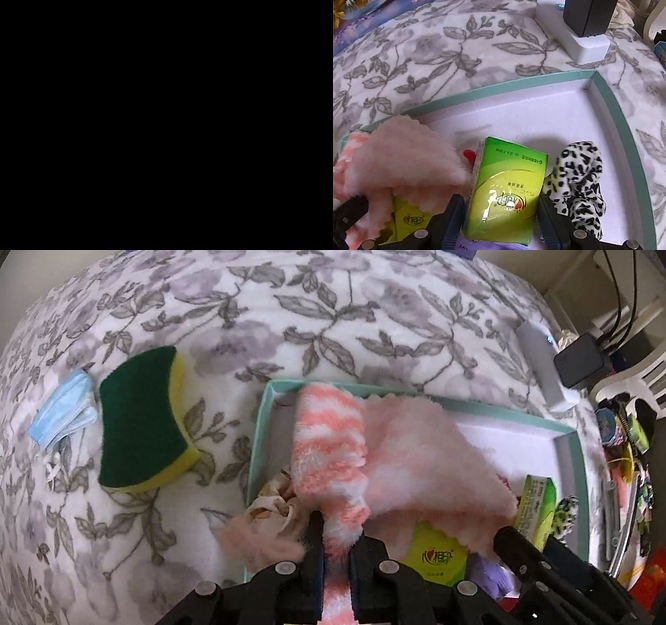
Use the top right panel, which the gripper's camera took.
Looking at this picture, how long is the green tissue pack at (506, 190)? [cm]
6.2
